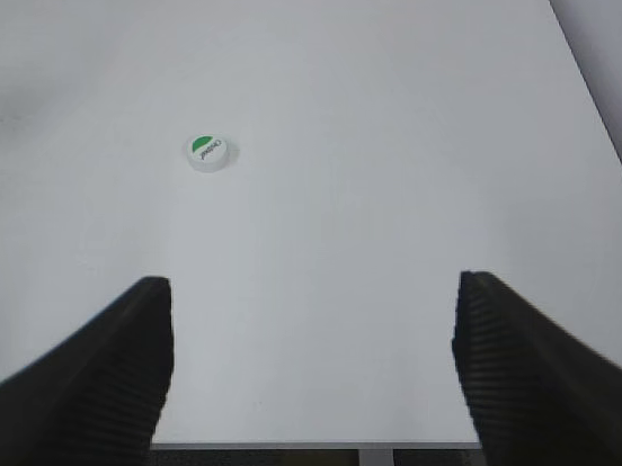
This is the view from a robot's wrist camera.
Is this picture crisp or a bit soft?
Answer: A bit soft
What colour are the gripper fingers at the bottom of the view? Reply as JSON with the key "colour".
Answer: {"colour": "black"}
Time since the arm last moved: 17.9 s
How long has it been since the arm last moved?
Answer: 17.9 s
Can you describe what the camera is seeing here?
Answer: The camera looks down at a mostly empty, pale surface with a small round white item with a green patch and dark lettering towards the upper left. Two dark gripper fingers reach in from the lower corners.
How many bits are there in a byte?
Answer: Eight bits
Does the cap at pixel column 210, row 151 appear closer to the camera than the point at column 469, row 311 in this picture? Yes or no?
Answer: No
